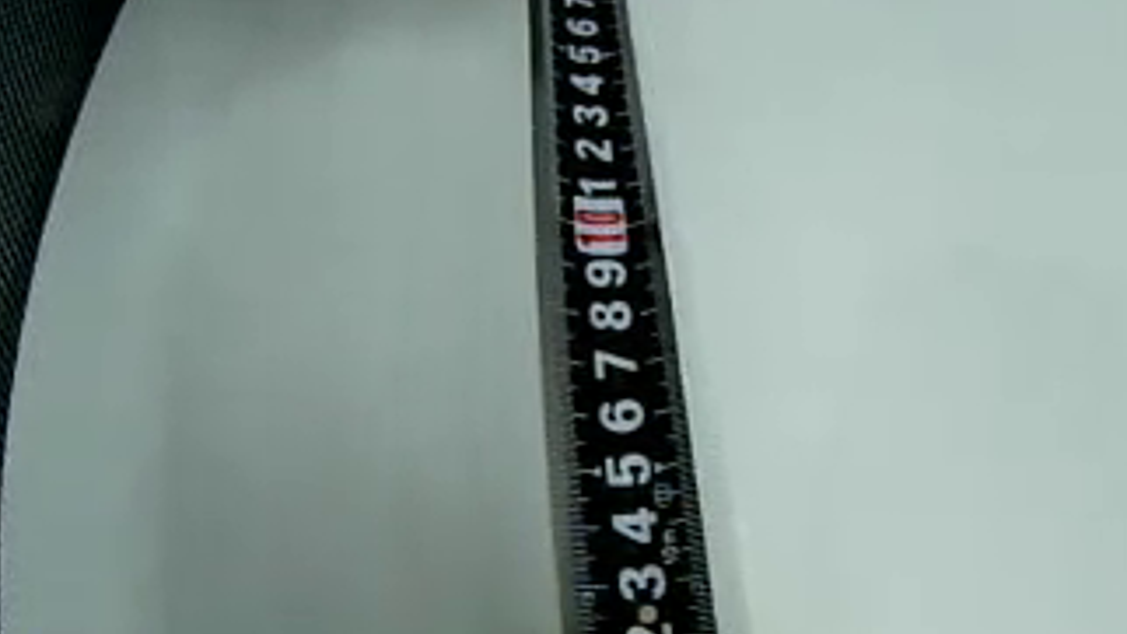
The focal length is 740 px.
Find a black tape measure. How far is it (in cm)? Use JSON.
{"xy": [631, 527], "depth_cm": 11.4}
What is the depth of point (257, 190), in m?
0.165
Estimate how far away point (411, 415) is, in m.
0.143
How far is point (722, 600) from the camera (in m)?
0.129
